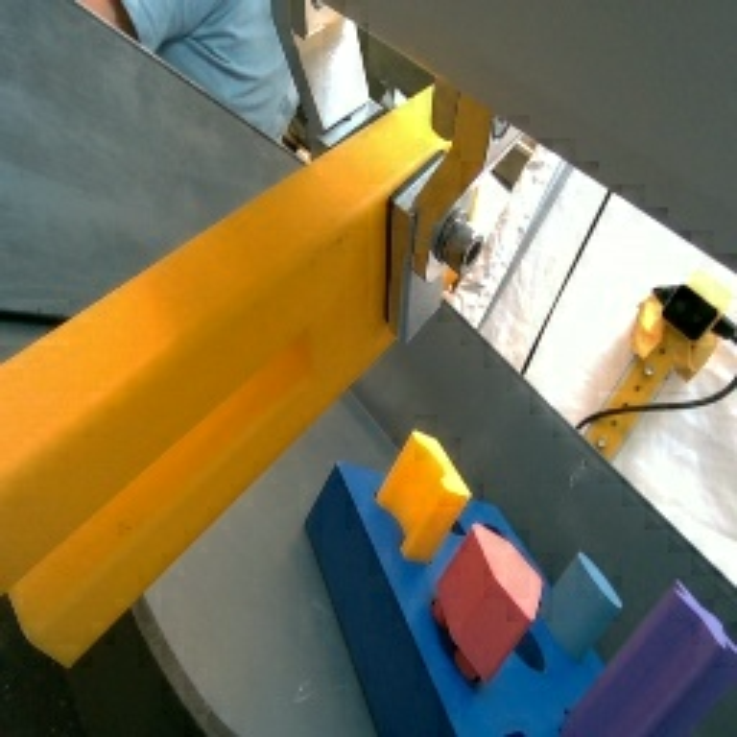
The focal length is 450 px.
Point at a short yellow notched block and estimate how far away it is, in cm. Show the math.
Position in the image: (424, 490)
Edge pixels: (388, 478), (457, 520)
Apparent span = sqrt((457 - 388)^2 + (520 - 478)^2) = 81 px
Physical span ≈ 5.6 cm
Distance = focal length * physical span / apparent span = 450 * 5.6 / 81 = 31.1 cm
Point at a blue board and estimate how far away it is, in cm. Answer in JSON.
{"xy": [413, 686], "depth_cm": 25.5}
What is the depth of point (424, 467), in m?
0.331
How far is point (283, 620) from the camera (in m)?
0.282
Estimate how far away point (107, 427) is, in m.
0.079
